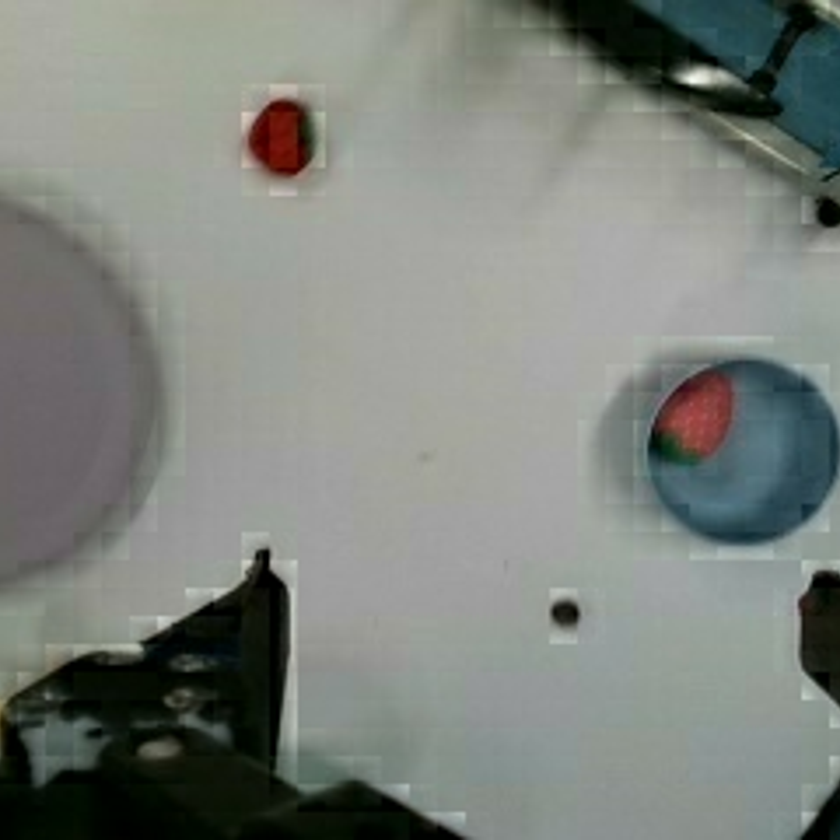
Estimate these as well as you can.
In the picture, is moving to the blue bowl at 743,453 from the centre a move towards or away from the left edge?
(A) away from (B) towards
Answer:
A
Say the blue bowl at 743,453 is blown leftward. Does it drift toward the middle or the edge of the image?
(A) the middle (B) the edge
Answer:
A
